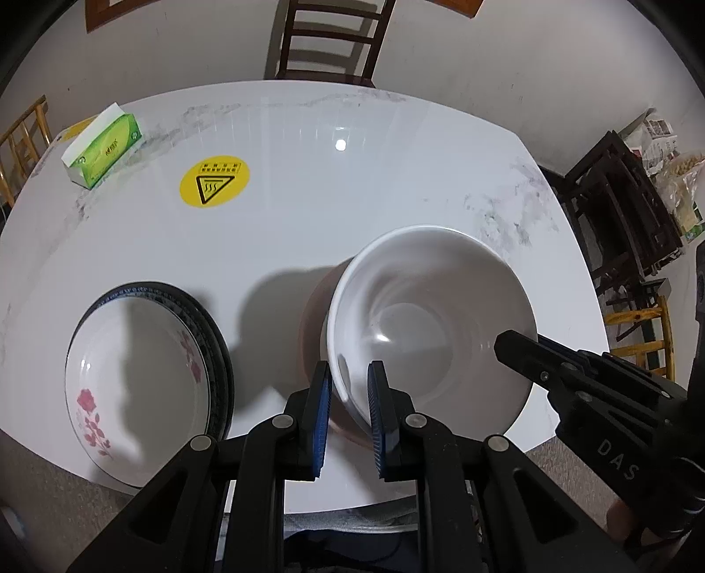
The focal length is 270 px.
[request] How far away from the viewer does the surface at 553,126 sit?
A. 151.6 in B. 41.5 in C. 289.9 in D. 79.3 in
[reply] B
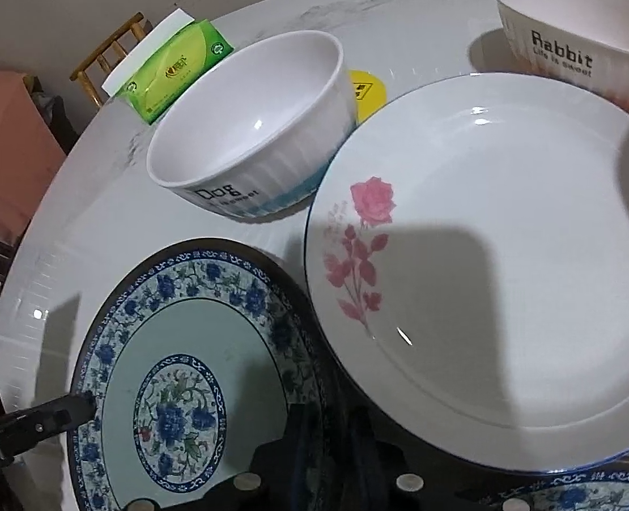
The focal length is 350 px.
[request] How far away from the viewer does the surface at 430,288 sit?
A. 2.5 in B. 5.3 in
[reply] B
